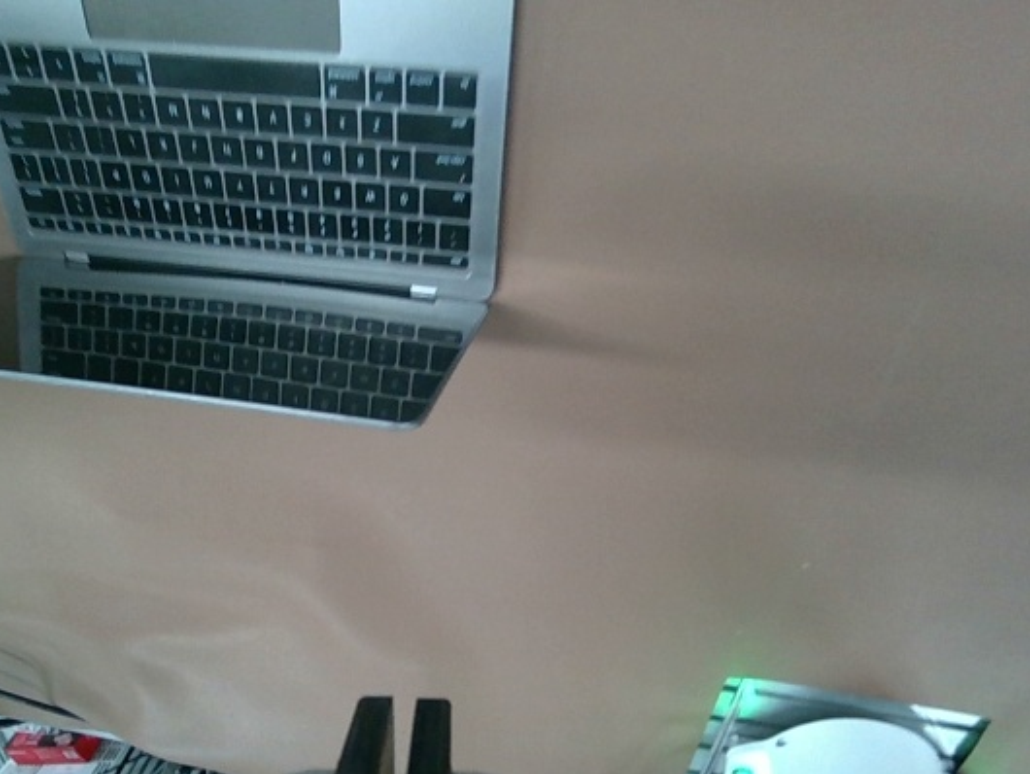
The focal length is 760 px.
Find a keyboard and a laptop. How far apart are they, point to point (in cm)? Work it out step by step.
Keyboard: pixel (284, 156), depth: about 40.6 cm
Laptop: pixel (249, 189), depth: about 42.0 cm
Gap across the image: about 2.6 cm
Depth gap = 42.0 - 40.6 = 1.4 cm
Distance = sqrt(gap across the image^2 + depth gap^2) = sqrt(2.6^2 + 1.4^2) = 3.0 cm
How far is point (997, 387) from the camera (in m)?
0.422
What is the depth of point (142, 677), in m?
0.721
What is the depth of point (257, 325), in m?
0.444
